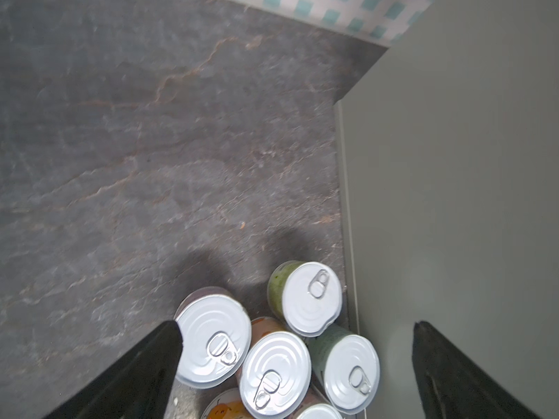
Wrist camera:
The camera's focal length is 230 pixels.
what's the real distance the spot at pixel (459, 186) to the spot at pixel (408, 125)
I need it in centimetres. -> About 8.8 centimetres.
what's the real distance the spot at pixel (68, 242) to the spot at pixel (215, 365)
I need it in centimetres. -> About 19.0 centimetres.
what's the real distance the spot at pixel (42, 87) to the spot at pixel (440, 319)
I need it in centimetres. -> About 46.9 centimetres.
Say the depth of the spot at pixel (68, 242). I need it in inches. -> About 10.1 inches.
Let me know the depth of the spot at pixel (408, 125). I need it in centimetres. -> About 25.0 centimetres.
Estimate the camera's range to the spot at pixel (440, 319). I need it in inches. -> About 8.4 inches.
